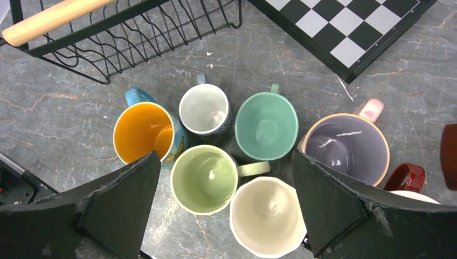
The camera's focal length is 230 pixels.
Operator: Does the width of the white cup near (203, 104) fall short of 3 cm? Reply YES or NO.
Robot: NO
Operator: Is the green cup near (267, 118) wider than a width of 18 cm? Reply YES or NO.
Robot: NO
